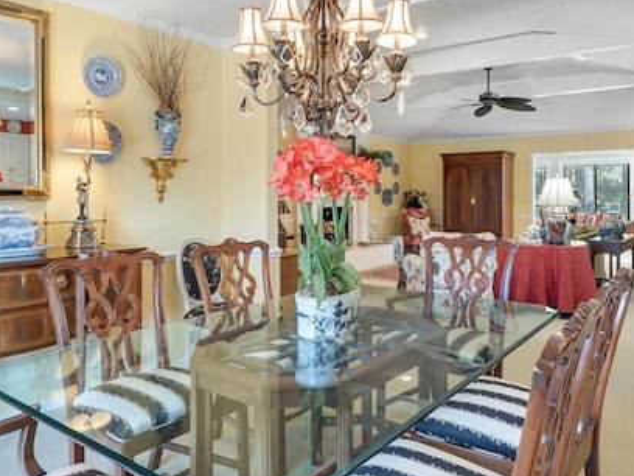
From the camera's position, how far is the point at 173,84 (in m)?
3.54

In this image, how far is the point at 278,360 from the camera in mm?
1789

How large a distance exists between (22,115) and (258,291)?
1909 mm

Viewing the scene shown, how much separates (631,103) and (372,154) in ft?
13.1

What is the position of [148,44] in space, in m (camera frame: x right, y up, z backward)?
(-1.11, 1.28, -3.45)

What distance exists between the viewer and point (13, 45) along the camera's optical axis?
282 centimetres

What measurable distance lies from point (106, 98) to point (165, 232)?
3.12ft

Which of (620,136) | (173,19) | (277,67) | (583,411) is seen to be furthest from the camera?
(620,136)

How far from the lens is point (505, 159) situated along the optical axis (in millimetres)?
9722

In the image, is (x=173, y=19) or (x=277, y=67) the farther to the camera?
(x=173, y=19)

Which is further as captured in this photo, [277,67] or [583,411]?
[277,67]

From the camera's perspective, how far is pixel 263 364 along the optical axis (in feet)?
5.73

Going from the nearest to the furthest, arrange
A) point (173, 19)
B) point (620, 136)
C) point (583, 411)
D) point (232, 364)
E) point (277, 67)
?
point (583, 411)
point (232, 364)
point (277, 67)
point (173, 19)
point (620, 136)

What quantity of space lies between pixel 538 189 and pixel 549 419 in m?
9.94

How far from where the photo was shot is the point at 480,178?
9.90 metres

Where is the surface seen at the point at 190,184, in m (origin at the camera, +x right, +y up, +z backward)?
(-0.91, 0.39, -3.82)

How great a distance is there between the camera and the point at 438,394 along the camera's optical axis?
1.56 meters

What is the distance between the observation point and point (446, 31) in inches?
154

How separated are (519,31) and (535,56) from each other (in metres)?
1.01

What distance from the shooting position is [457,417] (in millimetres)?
1758

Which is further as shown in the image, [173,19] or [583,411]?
[173,19]

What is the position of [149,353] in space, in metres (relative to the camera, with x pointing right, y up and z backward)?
(-0.64, -0.44, -2.05)

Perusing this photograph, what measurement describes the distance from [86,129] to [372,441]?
2.42m
